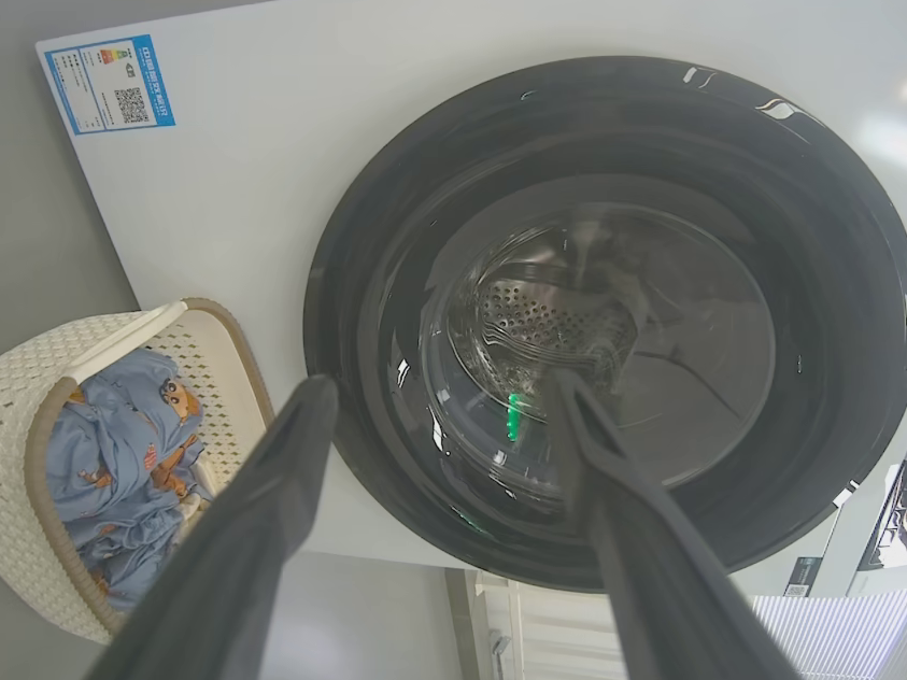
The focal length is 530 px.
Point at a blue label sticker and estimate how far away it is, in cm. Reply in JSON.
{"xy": [108, 76], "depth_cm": 38.2}
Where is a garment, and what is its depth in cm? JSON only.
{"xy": [123, 440], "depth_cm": 40.8}
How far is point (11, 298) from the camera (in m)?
0.393
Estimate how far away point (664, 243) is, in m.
0.398
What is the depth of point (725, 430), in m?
0.437
